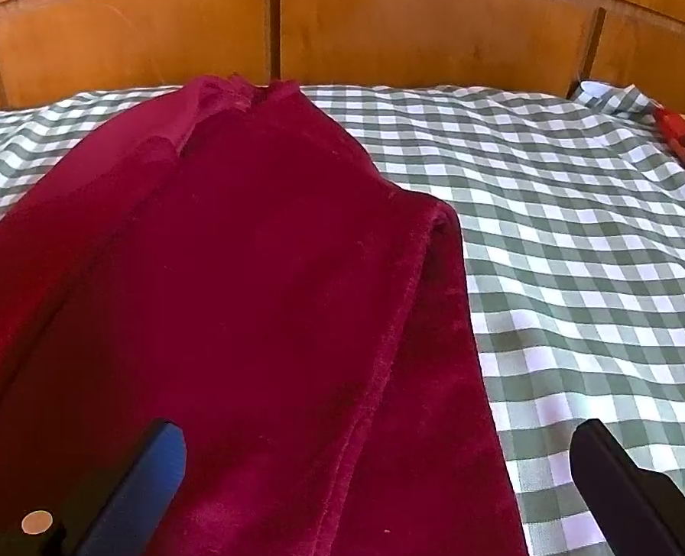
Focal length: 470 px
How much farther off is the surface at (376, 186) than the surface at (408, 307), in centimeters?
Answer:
5.9
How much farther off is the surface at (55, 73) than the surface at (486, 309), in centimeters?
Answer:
25.1
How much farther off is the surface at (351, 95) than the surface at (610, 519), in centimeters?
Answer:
36.5
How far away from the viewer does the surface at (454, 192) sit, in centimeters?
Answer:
32.1
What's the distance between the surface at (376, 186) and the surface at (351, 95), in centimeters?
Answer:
20.9
